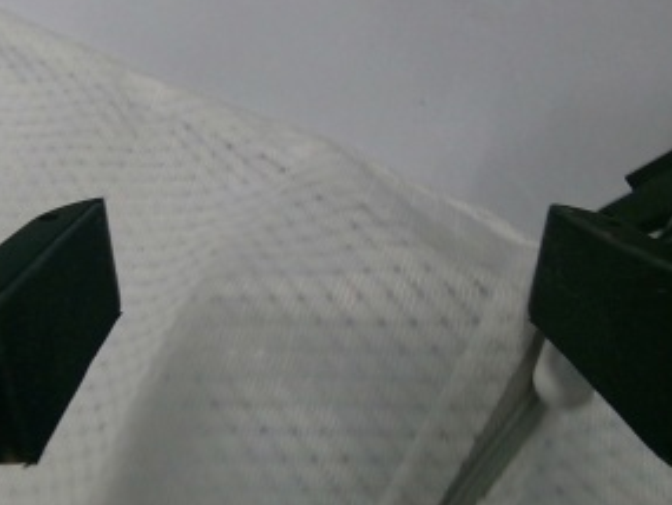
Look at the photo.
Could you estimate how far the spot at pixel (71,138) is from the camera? 17.8 centimeters
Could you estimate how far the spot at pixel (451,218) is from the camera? 16.8 centimeters
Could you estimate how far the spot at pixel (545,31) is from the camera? 21.2 centimeters
